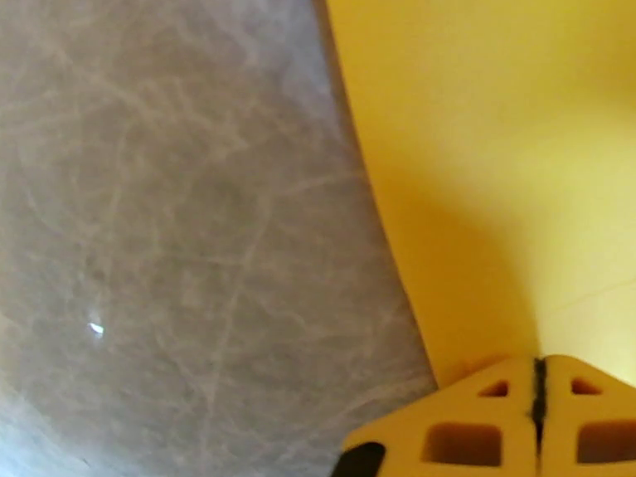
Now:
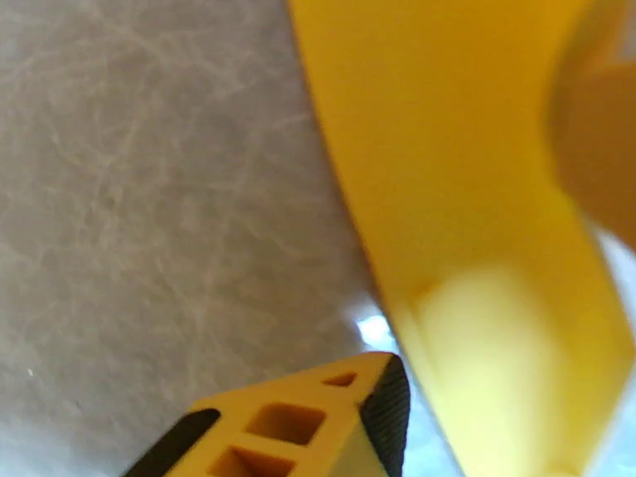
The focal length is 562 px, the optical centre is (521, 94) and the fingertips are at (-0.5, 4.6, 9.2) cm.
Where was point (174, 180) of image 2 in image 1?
[170, 252]
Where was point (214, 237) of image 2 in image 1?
[221, 315]
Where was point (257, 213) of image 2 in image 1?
[271, 290]
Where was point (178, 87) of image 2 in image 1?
[167, 146]
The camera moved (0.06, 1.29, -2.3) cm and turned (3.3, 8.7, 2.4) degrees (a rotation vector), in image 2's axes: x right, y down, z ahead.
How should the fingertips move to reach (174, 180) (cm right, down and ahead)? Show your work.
In image 1: (170, 252)
Lens distortion: too large to triangulate
Estimated depth ≈ 7.4 cm
Right of the camera ≈ -5.5 cm
Down from the camera ≈ 1.4 cm
From the fingertips = (right, down, depth) - fingertips = (-5.5, 1.4, 7.4) - (-0.5, 4.6, 9.2) = (-5.0, -3.2, -1.8) cm
Between the fingers? no
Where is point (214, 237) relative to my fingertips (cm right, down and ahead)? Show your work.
In image 1: (221, 315)
Lens distortion: too large to triangulate
Estimated depth ≈ 7.9 cm
Right of the camera ≈ -5.1 cm
Down from the camera ≈ 2.3 cm
From the fingertips = (right, down, depth) - fingertips = (-5.1, 2.3, 7.9) - (-0.5, 4.6, 9.2) = (-4.6, -2.3, -1.3) cm
Between the fingers? no
